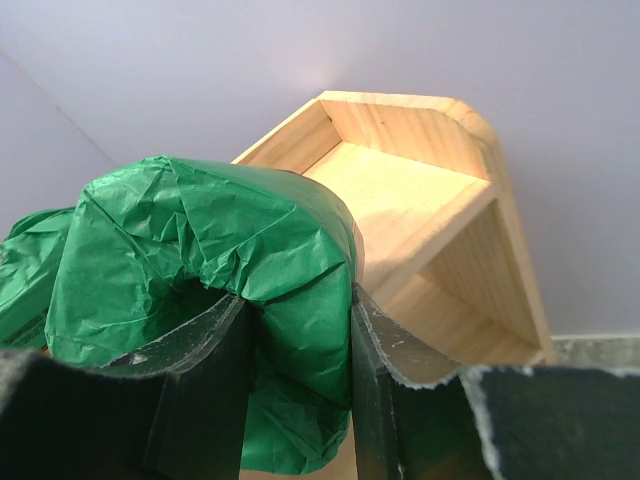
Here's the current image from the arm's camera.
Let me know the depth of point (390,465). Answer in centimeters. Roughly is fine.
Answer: 6 cm
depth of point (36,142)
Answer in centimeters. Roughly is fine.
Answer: 48 cm
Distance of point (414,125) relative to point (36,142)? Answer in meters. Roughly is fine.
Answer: 0.46 m
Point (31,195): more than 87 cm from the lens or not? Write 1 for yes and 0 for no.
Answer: 0
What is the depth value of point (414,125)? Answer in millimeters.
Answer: 287 mm
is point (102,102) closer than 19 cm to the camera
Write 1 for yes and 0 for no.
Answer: 0
